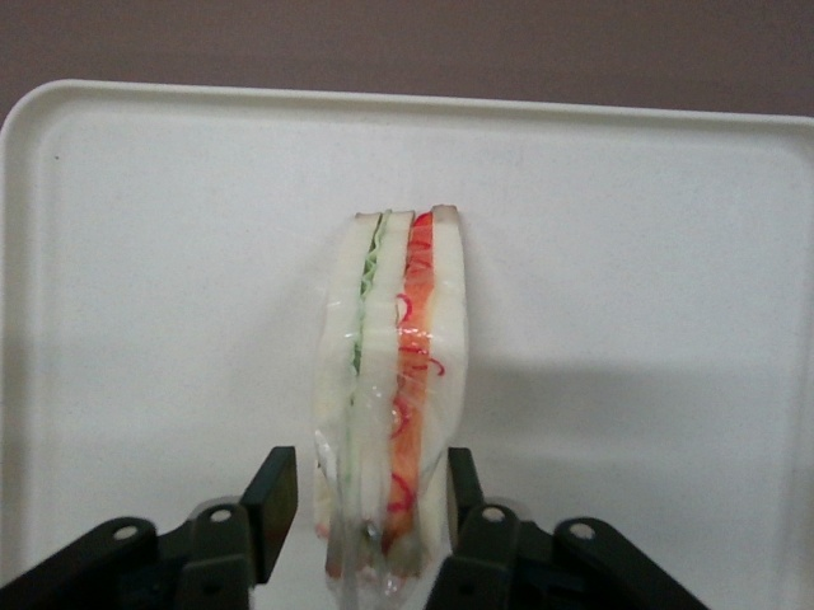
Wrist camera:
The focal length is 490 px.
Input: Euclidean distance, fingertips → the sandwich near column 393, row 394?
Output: Distance is 3.1 cm.
